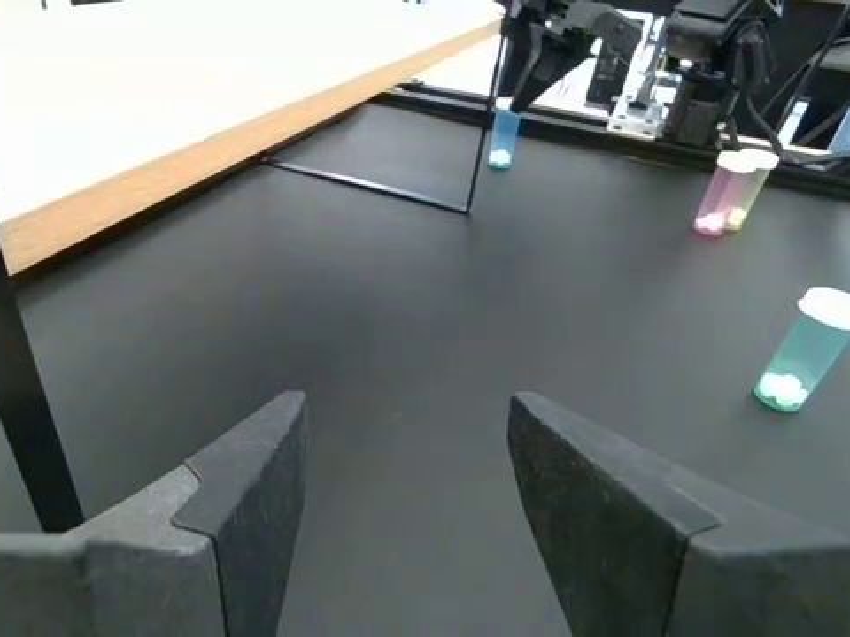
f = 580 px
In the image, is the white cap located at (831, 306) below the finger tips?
no
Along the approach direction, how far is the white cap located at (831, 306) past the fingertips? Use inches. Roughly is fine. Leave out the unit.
6
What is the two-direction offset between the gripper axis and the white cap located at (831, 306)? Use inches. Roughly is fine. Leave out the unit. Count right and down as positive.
(8, 1)
